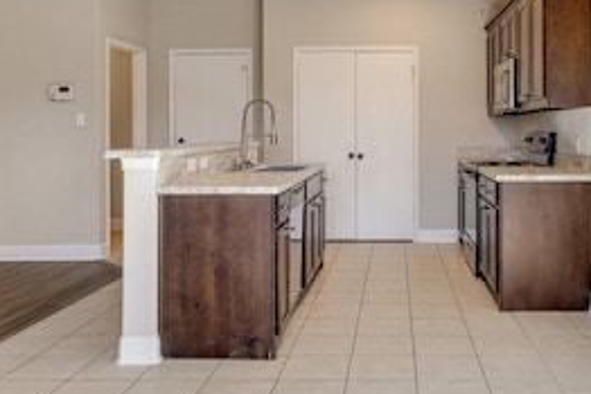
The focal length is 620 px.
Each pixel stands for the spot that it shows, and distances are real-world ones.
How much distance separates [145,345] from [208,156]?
133 centimetres

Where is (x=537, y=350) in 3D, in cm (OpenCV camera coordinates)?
(130, 81, 325)

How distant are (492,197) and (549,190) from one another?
1.36 ft

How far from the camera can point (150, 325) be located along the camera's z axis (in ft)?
11.2

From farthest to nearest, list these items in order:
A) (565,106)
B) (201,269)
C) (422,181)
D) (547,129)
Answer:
(422,181) > (547,129) > (565,106) > (201,269)

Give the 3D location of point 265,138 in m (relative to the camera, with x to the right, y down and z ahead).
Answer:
(-0.26, -0.60, 6.12)

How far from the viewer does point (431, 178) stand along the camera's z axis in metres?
6.24

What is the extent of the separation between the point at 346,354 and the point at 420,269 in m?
2.05

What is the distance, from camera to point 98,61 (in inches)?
226

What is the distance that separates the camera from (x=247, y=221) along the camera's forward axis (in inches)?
128

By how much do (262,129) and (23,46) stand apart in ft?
7.55

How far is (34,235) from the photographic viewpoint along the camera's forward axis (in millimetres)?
6012

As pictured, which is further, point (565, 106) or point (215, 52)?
point (215, 52)

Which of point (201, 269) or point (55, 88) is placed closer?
point (201, 269)

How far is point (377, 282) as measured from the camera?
189 inches

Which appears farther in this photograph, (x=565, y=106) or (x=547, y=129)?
(x=547, y=129)

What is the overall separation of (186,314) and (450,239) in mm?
3621

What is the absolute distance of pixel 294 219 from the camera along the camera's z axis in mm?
4177

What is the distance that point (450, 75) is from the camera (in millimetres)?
6102

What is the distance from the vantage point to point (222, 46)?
21.9ft

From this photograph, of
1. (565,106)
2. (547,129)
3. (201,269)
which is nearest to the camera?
(201,269)

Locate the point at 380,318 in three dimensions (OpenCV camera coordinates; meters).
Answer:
(0.55, 0.74, 3.90)

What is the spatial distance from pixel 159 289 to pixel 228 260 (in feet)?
1.32
